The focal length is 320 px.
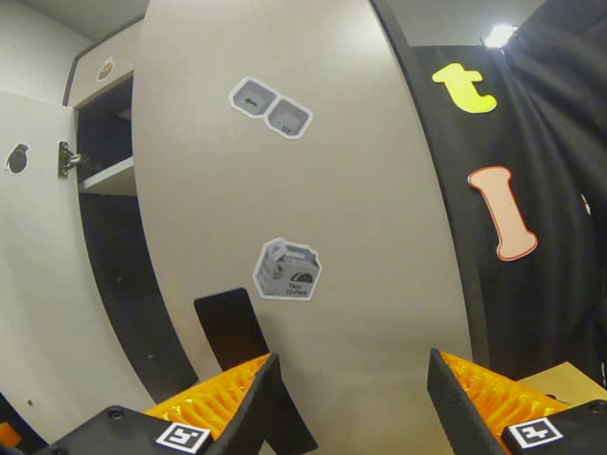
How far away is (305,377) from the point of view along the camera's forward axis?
255 mm

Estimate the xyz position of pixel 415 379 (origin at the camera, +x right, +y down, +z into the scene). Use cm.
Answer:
(10.6, 17.4, 25.4)

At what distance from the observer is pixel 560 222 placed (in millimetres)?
696

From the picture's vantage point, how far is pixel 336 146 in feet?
0.834

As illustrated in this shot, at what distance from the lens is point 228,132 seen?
10.13 inches

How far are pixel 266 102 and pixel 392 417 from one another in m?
0.379

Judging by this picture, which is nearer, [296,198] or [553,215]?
[296,198]

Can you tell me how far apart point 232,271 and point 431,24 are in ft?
4.542

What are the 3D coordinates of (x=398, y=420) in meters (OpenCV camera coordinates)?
(0.092, 0.236, 0.255)

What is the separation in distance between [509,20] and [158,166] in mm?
1405

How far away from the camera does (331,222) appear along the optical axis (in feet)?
0.833

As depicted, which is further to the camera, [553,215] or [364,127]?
[553,215]

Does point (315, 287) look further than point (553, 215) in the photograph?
No

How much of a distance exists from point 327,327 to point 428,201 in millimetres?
154

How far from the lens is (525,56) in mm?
737

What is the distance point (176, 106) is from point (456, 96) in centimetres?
94.0

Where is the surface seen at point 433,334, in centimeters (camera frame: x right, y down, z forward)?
(12.0, 11.6, 25.3)

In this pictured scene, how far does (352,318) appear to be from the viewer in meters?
0.254

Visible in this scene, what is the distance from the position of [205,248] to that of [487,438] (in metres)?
0.246

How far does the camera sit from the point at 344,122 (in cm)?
25.4

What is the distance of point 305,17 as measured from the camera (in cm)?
26.0
